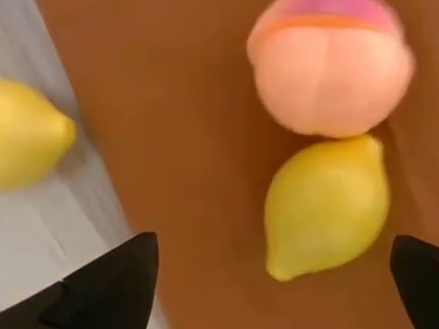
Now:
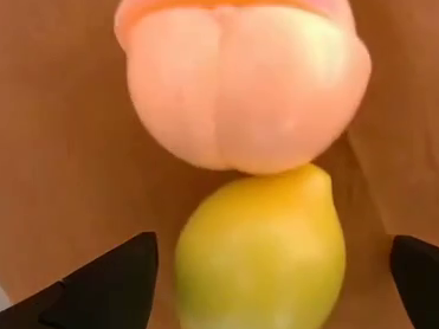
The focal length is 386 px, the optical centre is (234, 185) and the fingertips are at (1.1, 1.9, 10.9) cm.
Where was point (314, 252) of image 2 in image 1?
[366, 195]
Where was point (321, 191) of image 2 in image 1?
[374, 152]
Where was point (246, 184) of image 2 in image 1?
[323, 148]
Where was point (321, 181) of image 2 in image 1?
[375, 145]
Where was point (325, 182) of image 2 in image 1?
[378, 146]
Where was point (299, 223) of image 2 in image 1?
[359, 171]
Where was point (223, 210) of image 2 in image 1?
[309, 161]
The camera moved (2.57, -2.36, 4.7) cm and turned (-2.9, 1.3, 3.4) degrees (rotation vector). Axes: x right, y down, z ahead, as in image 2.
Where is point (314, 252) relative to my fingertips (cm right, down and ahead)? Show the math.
Same point in image 1: (366, 195)
Lens distortion: small
Without the rotation = (366, 195) rotated by (2.9, -1.3, -3.4) degrees = (356, 168)
Shift in y = 168 - 252 = -84 px
Pixels from centre = 168 - 185 = -17 px
Depth = (focal length × move down - pixels from centre × move ahead) / shift = (386 × (-2.36) - (-17) × 4.7) / (-84) = (-910.96 - (-79.9)) / (-84) = -831.06 / (-84) = 9.9 cm
Right of the camera = (x - centre x) × depth / focal length = (314 - 234) × 9.9 / 386 = 2.1 cm
Down from the camera = (y - centre y) × depth / focal length = (252 - 185) × 9.9 / 386 = 1.7 cm
Offset = (right, down, depth) - fingertips = (2.1, 1.7, 9.9) - (1.1, 1.9, 10.9) = (1.0, -0.2, -1.0) cm
Between the fingers? yes
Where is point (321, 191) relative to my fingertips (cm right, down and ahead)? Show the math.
Same point in image 1: (374, 152)
Lens distortion: small
Without the rotation = (374, 152) rotated by (2.9, -1.3, -3.4) degrees = (362, 125)
Shift in y = 125 - 191 = -66 px
Pixels from centre = 125 - 185 = -60 px
Depth = (focal length × move down - pixels from centre × move ahead) / shift = (386 × (-2.36) - (-60) × 4.7) / (-66) = (-910.96 - (-282)) / (-66) = -628.96 / (-66) = 9.5 cm
Right of the camera = (x - centre x) × depth / focal length = (321 - 234) × 9.5 / 386 = 2.1 cm
Down from the camera = (y - centre y) × depth / focal length = (191 - 185) × 9.5 / 386 = 0.1 cm
Offset = (right, down, depth) - fingertips = (2.1, 0.1, 9.5) - (1.1, 1.9, 10.9) = (1.0, -1.8, -1.4) cm
Between the fingers? no
